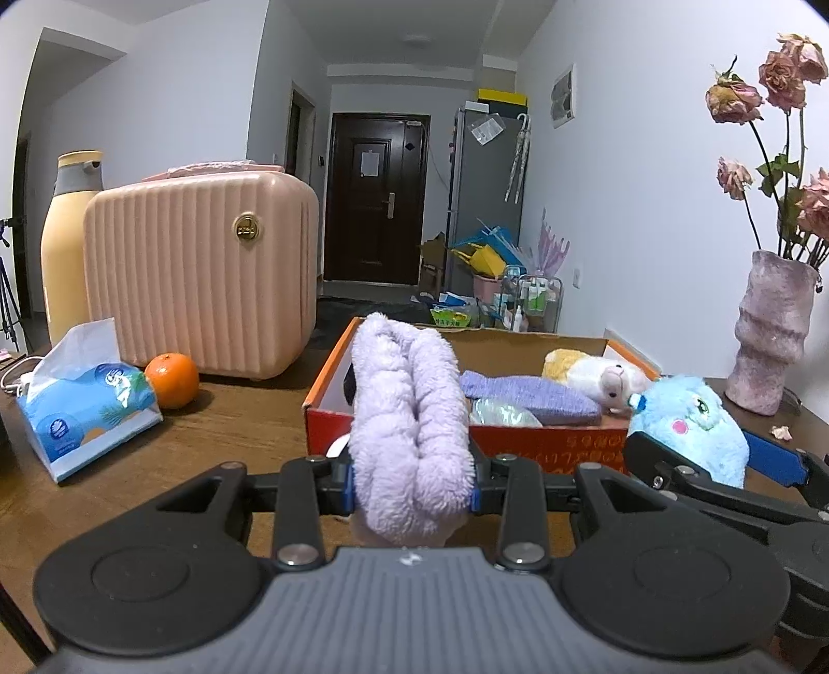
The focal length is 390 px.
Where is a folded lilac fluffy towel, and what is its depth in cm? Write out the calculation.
Pixel: (410, 415)
Opposite edges: (351, 431), (468, 429)
Apparent size = √((468 − 351)² + (431 − 429)²) = 117 px
True size ≈ 3.6 cm
Depth = focal length × true size ÷ apparent size = 390 × 3.6 ÷ 117 = 12.0 cm
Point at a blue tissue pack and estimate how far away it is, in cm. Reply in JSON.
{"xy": [83, 410], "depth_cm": 23.2}
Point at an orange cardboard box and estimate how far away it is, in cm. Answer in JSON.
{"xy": [549, 449], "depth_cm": 25.0}
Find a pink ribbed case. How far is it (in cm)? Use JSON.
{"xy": [202, 270], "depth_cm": 36.1}
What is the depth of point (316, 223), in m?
0.461
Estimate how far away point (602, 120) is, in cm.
135.1
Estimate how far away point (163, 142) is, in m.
2.115
